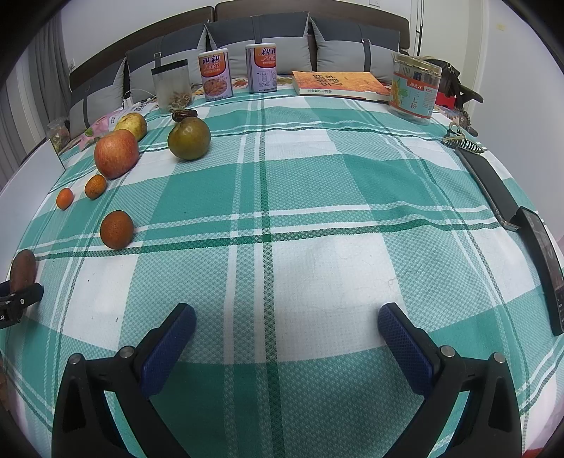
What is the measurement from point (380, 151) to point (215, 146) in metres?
0.192

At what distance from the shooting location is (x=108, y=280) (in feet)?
0.408

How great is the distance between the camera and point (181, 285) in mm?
123

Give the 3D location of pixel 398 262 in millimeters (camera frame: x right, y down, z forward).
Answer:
(74, 13, 129)

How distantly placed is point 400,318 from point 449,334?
0.052m

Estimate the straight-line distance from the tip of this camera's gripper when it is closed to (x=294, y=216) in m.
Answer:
0.062

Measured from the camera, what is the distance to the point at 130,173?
21.4 cm

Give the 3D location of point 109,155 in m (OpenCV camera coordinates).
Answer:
(-0.214, -0.106, 0.183)

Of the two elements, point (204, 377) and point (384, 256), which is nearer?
point (204, 377)

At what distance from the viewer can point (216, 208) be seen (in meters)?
0.164

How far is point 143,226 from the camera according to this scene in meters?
0.157

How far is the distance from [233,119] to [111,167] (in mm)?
189

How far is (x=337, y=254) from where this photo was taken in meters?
0.135

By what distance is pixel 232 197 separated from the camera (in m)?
0.171

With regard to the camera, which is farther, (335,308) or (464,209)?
(464,209)

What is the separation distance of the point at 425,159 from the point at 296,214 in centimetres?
18.8

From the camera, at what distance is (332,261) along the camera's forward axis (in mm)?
132

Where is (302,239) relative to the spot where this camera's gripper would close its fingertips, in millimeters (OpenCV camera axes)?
(10, -39, 14)

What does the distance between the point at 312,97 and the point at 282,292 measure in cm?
38.8

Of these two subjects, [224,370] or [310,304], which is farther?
[310,304]

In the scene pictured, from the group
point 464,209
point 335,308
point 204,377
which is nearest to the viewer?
point 204,377

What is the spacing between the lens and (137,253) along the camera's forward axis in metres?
0.140

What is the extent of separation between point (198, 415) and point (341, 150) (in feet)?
0.829

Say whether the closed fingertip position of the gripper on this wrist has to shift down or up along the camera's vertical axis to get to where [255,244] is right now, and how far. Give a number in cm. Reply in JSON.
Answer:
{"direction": "up", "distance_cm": 3.5}

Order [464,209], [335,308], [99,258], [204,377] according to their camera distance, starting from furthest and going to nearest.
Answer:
[464,209] > [99,258] > [335,308] > [204,377]

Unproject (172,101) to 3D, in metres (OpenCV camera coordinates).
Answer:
(-0.254, -0.315, 0.363)

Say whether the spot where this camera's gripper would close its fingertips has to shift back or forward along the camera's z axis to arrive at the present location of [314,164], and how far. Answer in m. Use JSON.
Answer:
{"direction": "forward", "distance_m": 0.068}
